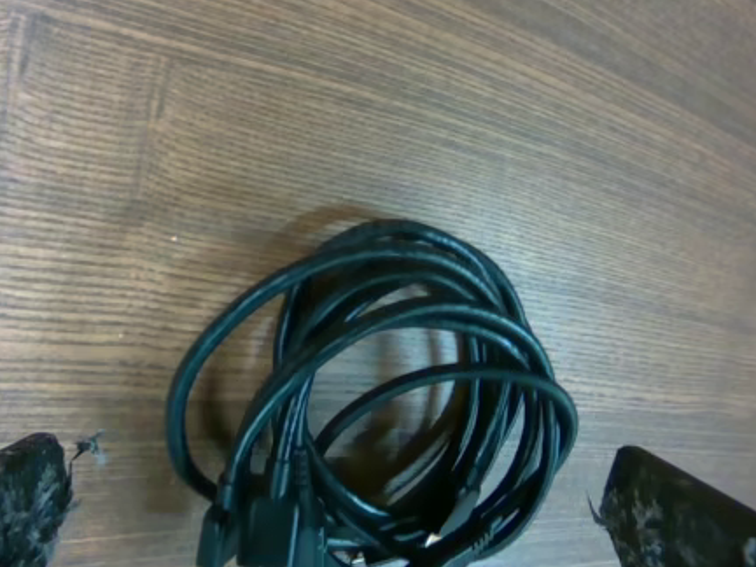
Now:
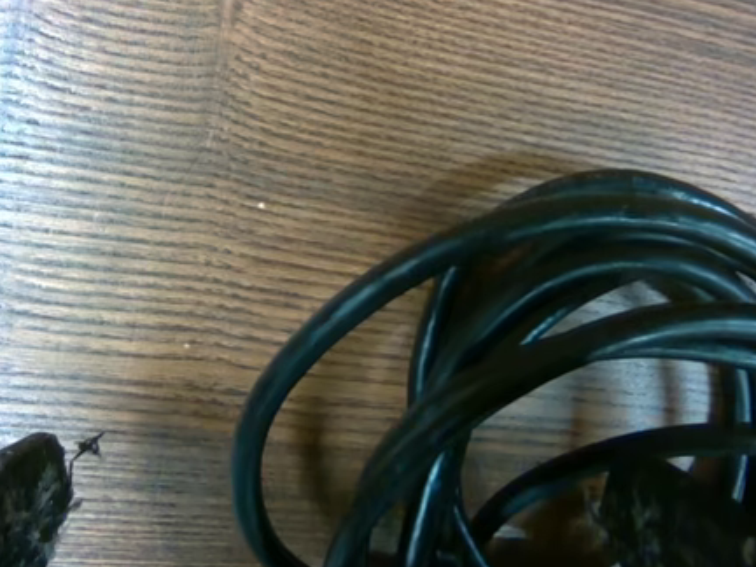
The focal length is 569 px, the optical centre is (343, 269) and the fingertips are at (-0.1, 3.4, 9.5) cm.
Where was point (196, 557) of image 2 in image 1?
[124, 487]
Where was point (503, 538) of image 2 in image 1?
[331, 457]
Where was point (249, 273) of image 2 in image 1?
[165, 285]
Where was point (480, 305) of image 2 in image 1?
[316, 302]
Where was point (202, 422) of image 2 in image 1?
[130, 389]
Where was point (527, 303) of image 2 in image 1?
[345, 300]
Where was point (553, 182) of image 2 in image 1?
[360, 226]
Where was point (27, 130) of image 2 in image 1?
[9, 186]
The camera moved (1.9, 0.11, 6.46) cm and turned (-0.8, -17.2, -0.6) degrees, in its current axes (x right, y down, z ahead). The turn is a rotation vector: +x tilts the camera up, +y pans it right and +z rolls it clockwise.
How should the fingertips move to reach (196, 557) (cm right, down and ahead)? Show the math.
Match in image 1: (124, 487)
Lens distortion: small
Corrected for the turn = (124, 487) rotated by (0.8, 17.2, 0.6) degrees = (303, 463)
Shift in x = 303 - 196 = 107 px
Pixels from centre = 303 - 343 = -40 px
Depth = (focal length * move right - pixels from centre * move ahead) / shift = (569 * 1.9 - (-40) * 6.46) / 107 = (1081.1 - (-258.4)) / 107 = 1339.5 / 107 = 12.5 cm
Right of the camera = (x - centre x) * depth / focal length = (196 - 343) * 12.5 / 569 = -3.2 cm
Down from the camera = (y - centre y) * depth / focal length = (557 - 269) * 12.5 / 569 = 6.3 cm
Offset = (right, down, depth) - fingertips = (-3.2, 6.3, 12.5) - (-0.1, 3.4, 9.5) = (-3.1, 2.9, 3.0) cm
Would closing now pinch that exact spot? no
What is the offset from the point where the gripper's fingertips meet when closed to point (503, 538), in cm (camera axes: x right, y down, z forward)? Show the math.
Match in image 1: (331, 457)
Lens distortion: small
Corrected for the turn = (331, 457) rotated by (0.8, 17.2, 0.6) degrees = (504, 456)
Shift in y = 456 - 538 = -82 px
Pixels from centre = 456 - 269 = 187 px
Depth = (focal length * move down - pixels from centre * move ahead) / shift = (569 * 0.11 - 187 * 6.46) / (-82) = (62.59 - 1208.02) / (-82) = -1145.43 / (-82) = 14.0 cm
Right of the camera = (x - centre x) * depth / focal length = (503 - 343) * 14.0 / 569 = 3.9 cm
Down from the camera = (y - centre y) * depth / focal length = (538 - 269) * 14.0 / 569 = 6.6 cm
Offset = (right, down, depth) - fingertips = (3.9, 6.6, 14.0) - (-0.1, 3.4, 9.5) = (4.0, 3.2, 4.5) cm
Would closing now pinch that exact spot? no
